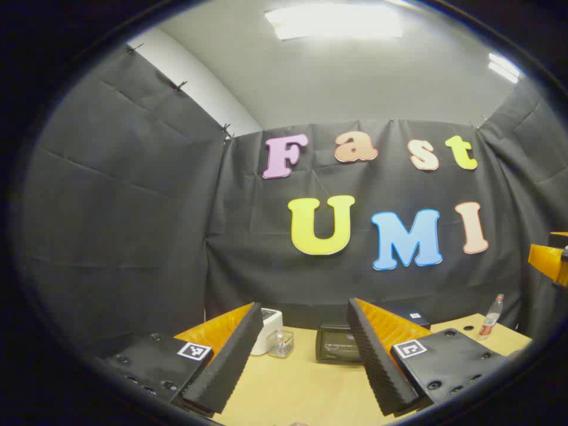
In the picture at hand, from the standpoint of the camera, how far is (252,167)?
120.5cm

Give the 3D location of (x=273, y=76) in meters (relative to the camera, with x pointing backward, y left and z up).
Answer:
(-1.708, 0.177, 1.857)

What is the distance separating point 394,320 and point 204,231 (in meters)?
1.079

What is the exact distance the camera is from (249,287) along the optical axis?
37.51 inches

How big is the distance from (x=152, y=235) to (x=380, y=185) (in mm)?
1176

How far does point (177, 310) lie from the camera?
736 millimetres

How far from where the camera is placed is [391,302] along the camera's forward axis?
0.694 metres

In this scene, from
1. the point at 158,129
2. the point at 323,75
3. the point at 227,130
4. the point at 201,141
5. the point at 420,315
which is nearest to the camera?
the point at 420,315

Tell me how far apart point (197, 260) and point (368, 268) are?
88.9 cm

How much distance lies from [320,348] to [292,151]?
1169 millimetres

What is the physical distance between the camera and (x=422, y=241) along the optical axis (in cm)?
73.1

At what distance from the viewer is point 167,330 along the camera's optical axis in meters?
0.637

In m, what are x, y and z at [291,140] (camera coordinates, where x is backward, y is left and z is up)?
(-1.174, -0.045, 0.547)

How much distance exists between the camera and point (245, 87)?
73.80 inches

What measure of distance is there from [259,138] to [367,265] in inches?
45.95

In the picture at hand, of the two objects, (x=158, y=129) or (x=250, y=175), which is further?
(x=250, y=175)

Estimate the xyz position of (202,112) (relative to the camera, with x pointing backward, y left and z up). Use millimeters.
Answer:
(-1088, 608, 818)

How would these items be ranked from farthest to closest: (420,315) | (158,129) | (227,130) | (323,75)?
(323,75) > (227,130) > (158,129) > (420,315)

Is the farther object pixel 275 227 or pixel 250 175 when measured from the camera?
pixel 250 175

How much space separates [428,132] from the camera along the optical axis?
2.858ft

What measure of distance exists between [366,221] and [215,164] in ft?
3.373

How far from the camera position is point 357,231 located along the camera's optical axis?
0.869 m

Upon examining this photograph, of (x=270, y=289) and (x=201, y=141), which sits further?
(x=201, y=141)
